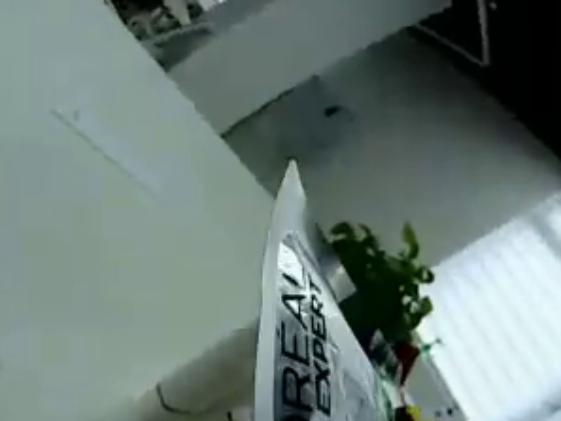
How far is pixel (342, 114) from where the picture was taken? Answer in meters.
3.536

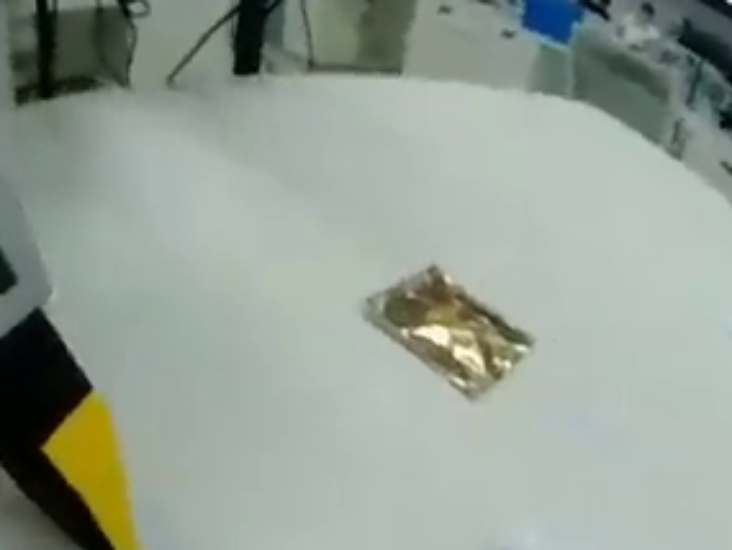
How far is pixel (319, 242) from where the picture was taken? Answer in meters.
0.274

